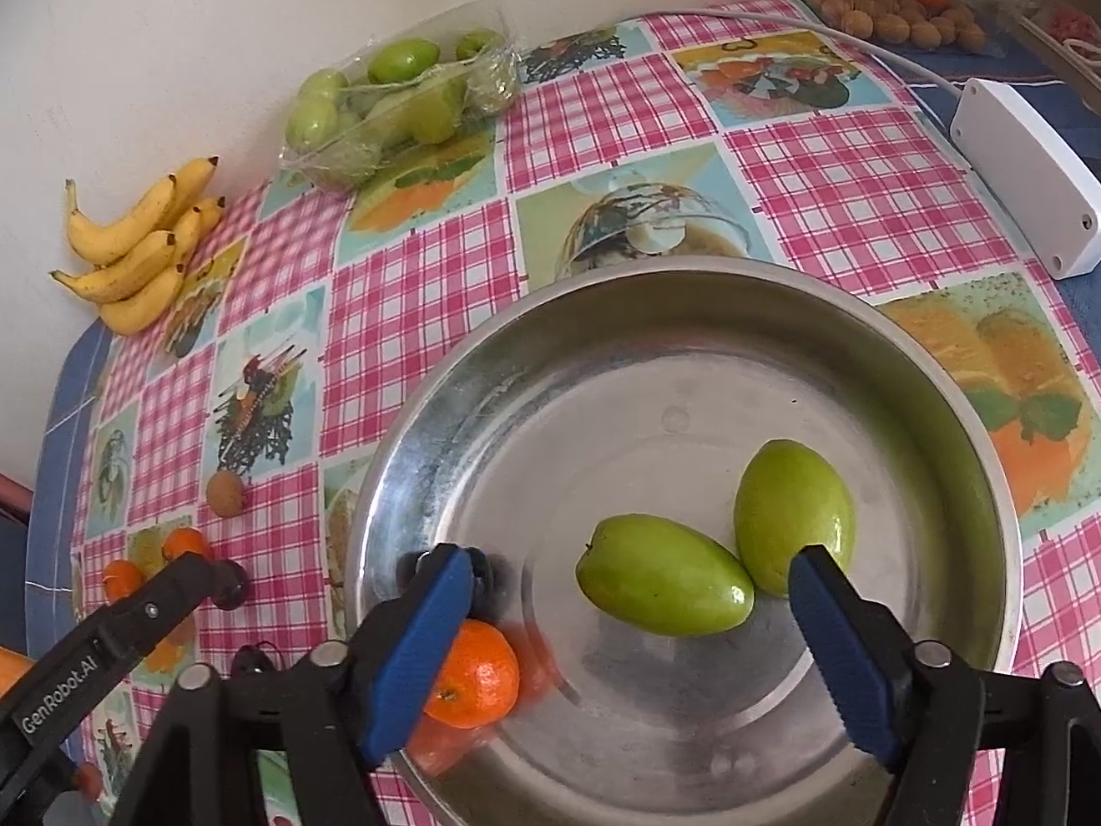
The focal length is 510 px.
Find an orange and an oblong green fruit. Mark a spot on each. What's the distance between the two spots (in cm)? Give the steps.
Orange: at (474, 691), depth ≈ 14.6 cm
Oblong green fruit: at (655, 574), depth ≈ 14.7 cm
Gap across the image ≈ 7.3 cm
Depth gap = 14.7 - 14.6 = 0.1 cm
Distance = √(gap across the image² + depth gap²) = √(7.3² + 0.1²) = 7.3 cm
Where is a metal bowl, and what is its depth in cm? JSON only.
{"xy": [697, 770], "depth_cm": 14.9}
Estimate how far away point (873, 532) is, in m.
0.17
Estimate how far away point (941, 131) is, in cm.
23.3
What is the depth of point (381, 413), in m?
0.23
